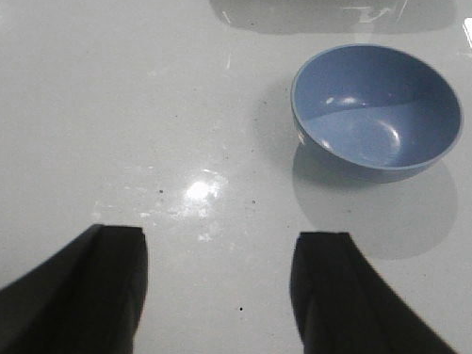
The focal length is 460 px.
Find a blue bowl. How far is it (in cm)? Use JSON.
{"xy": [378, 116], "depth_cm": 43.2}
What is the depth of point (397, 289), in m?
0.342
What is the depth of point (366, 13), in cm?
52.5
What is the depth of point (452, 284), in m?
0.344
